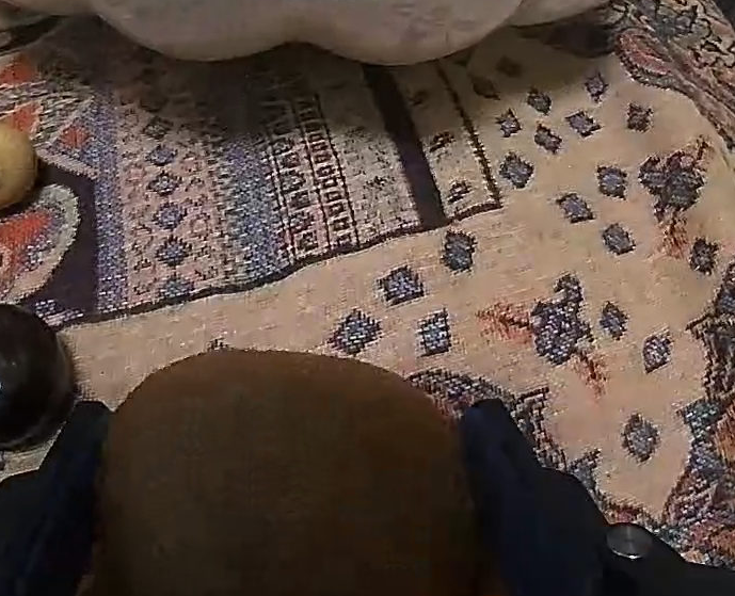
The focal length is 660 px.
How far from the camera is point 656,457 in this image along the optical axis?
0.147m

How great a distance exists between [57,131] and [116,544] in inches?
4.73

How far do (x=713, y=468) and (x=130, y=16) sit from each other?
0.171 meters

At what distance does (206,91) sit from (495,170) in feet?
0.273

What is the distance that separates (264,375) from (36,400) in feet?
0.173

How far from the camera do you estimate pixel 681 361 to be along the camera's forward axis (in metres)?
0.157

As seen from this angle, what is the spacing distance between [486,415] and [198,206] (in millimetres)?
90

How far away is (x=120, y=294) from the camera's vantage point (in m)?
0.144

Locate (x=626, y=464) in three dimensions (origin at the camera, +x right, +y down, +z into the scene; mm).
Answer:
(62, 40, 145)

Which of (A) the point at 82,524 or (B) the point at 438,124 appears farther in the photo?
(B) the point at 438,124

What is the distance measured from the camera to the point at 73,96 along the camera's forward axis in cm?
16.6

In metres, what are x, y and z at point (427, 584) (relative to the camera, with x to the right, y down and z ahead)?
(0.010, 0.042, 0.091)

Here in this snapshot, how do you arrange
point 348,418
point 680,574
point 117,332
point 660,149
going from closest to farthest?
point 680,574 < point 348,418 < point 117,332 < point 660,149

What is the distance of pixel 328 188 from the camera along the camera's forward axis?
165mm

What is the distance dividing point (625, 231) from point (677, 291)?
0.022 meters

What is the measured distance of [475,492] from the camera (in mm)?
101

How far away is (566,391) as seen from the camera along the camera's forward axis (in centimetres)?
15.1

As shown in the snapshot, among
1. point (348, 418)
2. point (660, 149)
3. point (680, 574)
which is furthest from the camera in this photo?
point (660, 149)

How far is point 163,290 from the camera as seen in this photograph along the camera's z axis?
0.146 m

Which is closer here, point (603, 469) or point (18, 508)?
point (18, 508)

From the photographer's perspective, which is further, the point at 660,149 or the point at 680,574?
the point at 660,149

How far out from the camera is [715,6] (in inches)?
9.40

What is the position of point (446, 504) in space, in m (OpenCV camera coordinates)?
(0.012, 0.031, 0.095)
